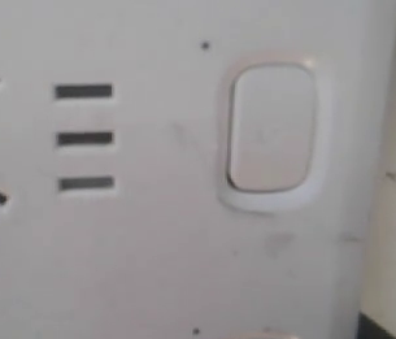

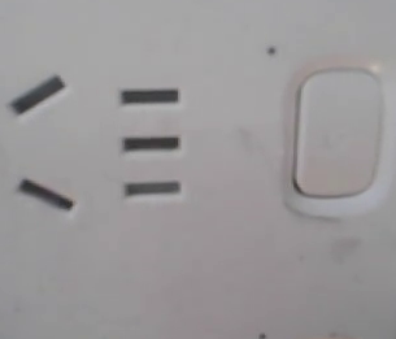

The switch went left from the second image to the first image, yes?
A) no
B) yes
B

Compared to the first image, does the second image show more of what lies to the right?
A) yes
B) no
B

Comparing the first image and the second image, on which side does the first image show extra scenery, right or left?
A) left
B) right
B

